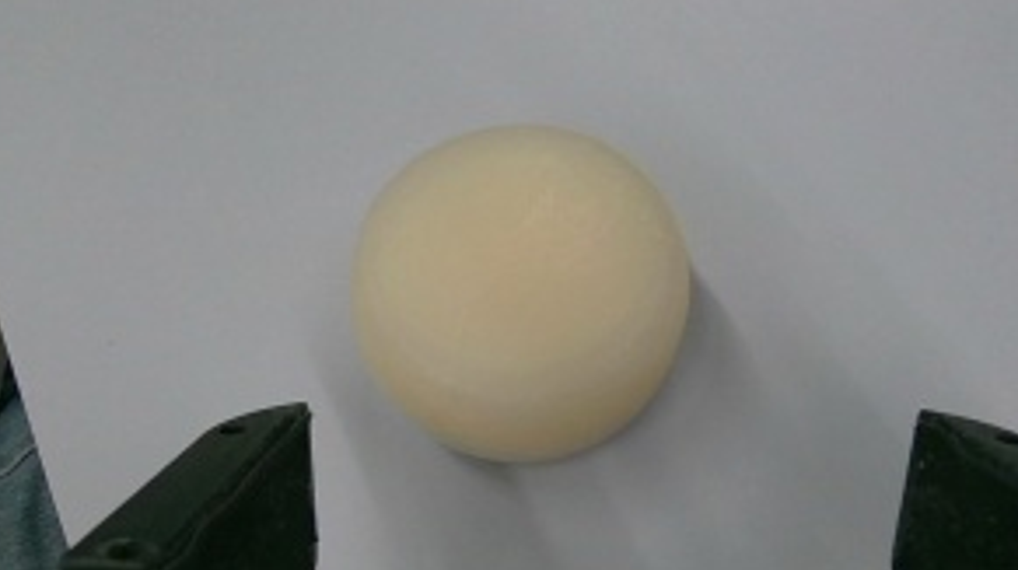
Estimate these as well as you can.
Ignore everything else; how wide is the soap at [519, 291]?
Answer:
66mm.
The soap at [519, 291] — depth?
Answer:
132mm.
